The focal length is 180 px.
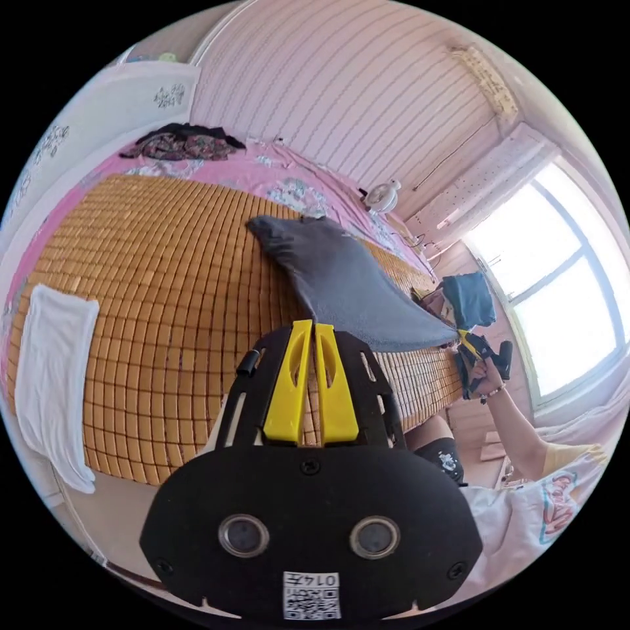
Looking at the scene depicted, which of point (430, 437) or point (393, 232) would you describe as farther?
point (393, 232)

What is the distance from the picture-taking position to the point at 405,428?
41.0 cm

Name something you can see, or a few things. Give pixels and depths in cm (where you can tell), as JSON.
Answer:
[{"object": "pink sheet", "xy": [289, 177], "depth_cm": 75.4}, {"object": "gray short sleeve shirt", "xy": [341, 282]}, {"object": "white cloth", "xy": [56, 380]}]

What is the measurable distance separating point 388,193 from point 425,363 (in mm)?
990

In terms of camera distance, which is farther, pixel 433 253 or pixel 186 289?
pixel 433 253

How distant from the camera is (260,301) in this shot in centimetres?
35.7

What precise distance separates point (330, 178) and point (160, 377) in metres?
1.407

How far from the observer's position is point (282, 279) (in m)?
0.414

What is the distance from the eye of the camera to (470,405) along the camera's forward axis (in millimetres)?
1195

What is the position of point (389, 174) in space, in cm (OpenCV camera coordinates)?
(68.3, -139.5, 135.6)

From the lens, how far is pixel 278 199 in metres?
0.597

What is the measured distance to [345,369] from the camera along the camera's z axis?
0.281ft

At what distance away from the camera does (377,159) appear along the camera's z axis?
121.6cm

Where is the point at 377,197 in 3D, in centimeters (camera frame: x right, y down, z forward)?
(37.8, -78.8, 99.3)

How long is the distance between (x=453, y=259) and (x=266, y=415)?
203.3 cm

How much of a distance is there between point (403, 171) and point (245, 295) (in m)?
1.945

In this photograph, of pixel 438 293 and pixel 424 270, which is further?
pixel 424 270

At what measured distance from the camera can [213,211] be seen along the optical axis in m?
0.400
